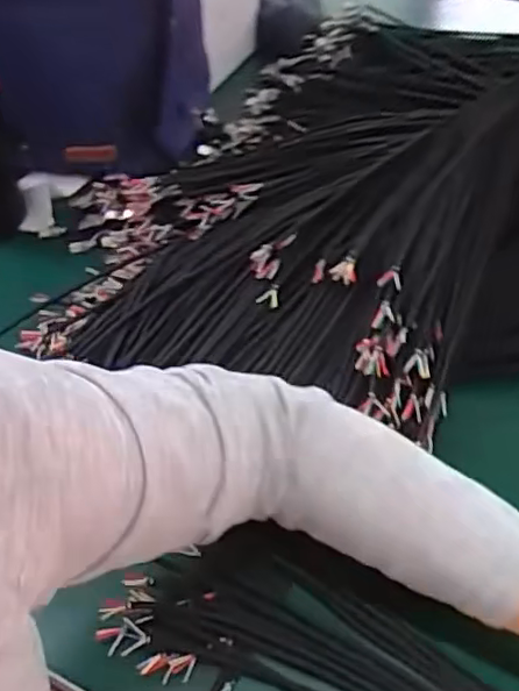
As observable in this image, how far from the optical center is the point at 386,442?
14.04 inches

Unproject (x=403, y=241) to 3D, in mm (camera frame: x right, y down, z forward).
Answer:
(101, -73, 506)

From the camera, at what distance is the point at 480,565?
1.091ft

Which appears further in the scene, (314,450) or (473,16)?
(473,16)

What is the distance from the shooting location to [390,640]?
1.257 ft

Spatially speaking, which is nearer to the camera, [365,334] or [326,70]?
[365,334]

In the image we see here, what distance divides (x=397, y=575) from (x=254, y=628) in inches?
3.40

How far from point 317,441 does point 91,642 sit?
0.172 m

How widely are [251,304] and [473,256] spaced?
0.526 feet

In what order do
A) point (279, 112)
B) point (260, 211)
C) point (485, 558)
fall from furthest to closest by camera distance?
point (279, 112), point (260, 211), point (485, 558)

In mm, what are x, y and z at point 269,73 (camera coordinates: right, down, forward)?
(10, -319, 850)

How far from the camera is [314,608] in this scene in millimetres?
393

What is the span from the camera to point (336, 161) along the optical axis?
2.058ft

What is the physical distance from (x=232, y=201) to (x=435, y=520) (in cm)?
33.5

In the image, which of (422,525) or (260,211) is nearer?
(422,525)

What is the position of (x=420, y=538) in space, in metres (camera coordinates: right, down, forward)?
(0.080, 0.095, 0.341)

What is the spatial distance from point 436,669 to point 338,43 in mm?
743

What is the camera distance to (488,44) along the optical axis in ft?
2.754

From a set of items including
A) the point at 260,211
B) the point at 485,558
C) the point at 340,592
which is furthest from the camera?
the point at 260,211

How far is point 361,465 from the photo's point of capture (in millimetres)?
342

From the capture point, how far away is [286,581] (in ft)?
1.318

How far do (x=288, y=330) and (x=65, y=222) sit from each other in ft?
0.923

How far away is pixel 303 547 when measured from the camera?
0.412 meters
